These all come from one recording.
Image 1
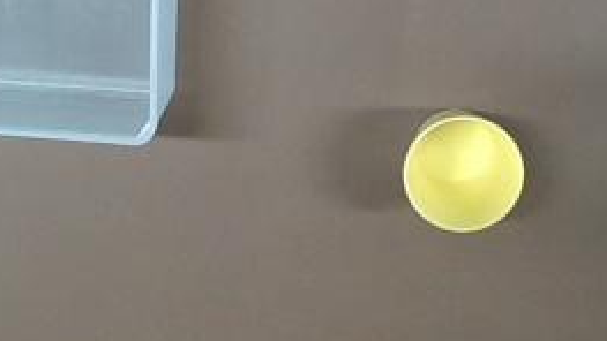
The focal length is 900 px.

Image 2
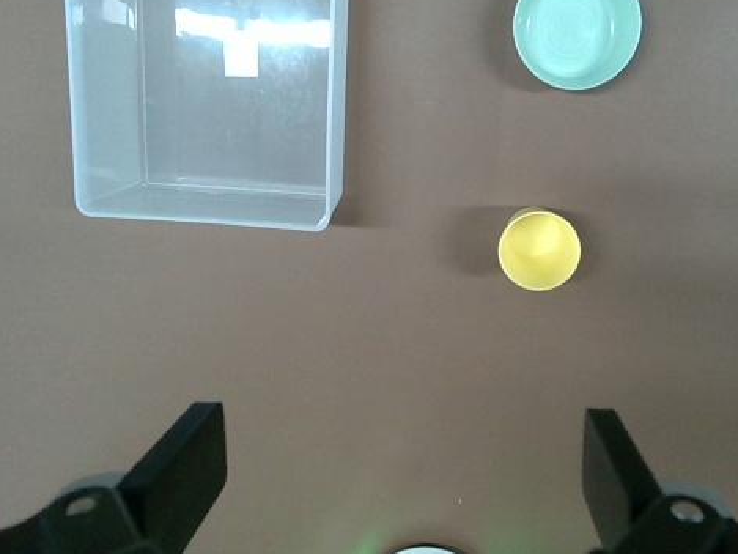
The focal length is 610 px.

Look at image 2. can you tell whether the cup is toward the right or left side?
right
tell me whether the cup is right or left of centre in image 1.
right
